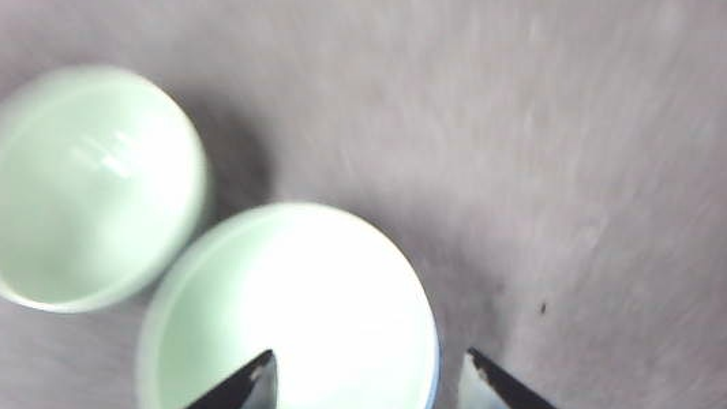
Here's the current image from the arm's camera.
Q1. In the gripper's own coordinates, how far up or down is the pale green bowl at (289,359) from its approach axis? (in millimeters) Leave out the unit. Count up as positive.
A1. -105

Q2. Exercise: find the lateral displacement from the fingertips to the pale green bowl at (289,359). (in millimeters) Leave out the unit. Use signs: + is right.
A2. -43

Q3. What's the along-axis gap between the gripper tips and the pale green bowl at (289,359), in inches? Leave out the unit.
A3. 6.8

